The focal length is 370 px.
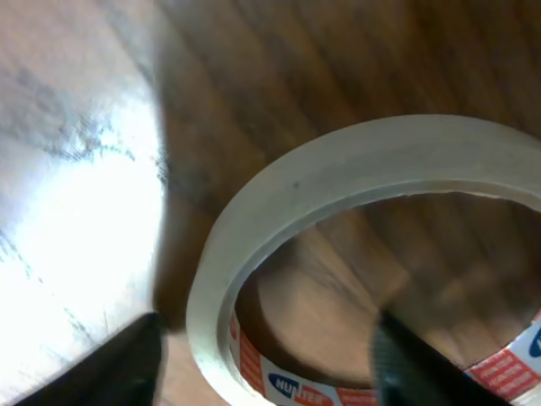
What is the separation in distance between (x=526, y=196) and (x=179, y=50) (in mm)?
63

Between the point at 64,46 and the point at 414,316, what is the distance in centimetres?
9.5

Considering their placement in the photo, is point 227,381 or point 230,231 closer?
point 230,231

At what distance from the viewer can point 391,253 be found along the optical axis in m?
0.082

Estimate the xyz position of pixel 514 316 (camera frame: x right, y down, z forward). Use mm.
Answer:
(60, 28, 91)

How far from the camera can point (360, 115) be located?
6.5 cm

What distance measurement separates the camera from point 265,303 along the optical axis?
0.091 metres

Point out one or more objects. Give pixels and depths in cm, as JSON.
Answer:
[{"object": "tape roll", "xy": [353, 158], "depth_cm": 6.0}]

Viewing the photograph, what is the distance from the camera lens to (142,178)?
0.074 metres

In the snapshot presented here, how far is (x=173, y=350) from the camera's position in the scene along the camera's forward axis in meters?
0.103

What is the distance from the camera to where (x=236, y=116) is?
6.6 centimetres

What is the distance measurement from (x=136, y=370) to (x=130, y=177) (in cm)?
4.1

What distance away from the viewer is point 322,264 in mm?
84

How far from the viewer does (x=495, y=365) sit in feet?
0.319

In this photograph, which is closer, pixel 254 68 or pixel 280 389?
pixel 254 68

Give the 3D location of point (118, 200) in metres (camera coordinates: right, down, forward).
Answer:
(-0.032, -0.001, 0.077)

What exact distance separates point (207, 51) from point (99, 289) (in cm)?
6.5
